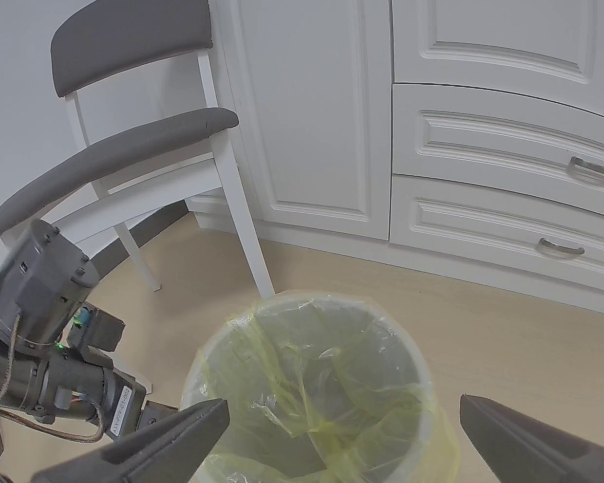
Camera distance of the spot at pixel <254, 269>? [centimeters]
It's 41.1 centimeters away.

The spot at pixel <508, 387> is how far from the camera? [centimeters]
It's roughly 31.9 centimeters from the lens.

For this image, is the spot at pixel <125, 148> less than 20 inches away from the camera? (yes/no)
yes

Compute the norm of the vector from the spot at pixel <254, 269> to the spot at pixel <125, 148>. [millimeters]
approx 251 millimeters

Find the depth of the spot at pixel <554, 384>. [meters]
Maybe 0.285 meters.

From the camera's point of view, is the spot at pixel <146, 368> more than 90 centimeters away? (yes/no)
no

